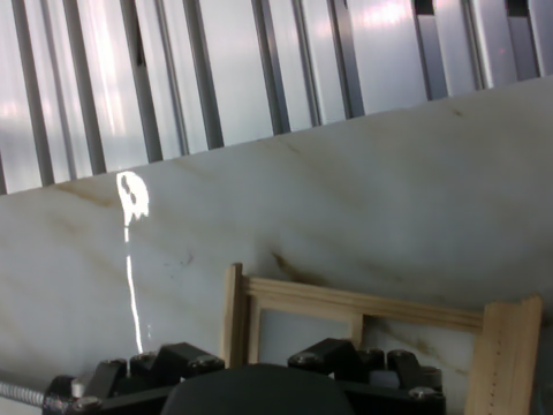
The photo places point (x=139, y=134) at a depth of 31 centimeters.
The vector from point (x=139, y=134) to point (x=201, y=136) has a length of 4 centimeters.
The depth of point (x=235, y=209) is 29 centimeters.
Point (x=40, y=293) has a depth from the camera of 34 centimeters.
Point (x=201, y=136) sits 30 centimeters from the camera.
